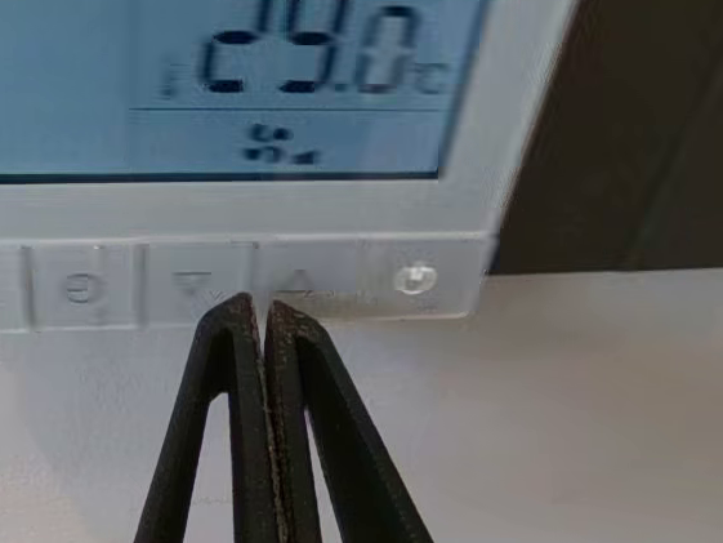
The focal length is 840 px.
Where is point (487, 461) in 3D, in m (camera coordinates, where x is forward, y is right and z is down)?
(0.190, 0.027, 0.042)

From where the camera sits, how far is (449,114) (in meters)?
0.118

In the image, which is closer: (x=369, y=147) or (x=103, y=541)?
(x=369, y=147)

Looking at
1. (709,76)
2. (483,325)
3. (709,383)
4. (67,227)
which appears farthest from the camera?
(709,383)

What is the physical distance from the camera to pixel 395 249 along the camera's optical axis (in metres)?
0.125

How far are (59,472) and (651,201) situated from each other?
0.384ft

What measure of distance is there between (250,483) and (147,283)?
3.7 centimetres

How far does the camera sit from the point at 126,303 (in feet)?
0.383

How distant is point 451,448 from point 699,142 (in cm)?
7.7

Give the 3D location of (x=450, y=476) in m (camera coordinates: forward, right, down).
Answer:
(0.189, 0.019, 0.046)

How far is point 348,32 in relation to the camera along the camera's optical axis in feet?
0.352

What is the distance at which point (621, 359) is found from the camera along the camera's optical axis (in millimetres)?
183

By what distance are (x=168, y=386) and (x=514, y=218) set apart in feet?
0.221

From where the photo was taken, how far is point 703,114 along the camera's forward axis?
13.9 cm

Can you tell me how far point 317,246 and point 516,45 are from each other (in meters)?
0.036

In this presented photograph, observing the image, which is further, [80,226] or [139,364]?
[139,364]

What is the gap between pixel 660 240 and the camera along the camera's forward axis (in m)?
0.153

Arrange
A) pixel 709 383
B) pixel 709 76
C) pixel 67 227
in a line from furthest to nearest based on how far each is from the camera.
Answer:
pixel 709 383
pixel 709 76
pixel 67 227

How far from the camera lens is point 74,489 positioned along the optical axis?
0.161m

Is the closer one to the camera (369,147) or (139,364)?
(369,147)

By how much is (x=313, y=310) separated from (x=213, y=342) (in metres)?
0.018

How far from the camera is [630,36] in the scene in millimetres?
126

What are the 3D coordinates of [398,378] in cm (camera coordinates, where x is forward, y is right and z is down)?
(16.8, 0.7, 2.1)
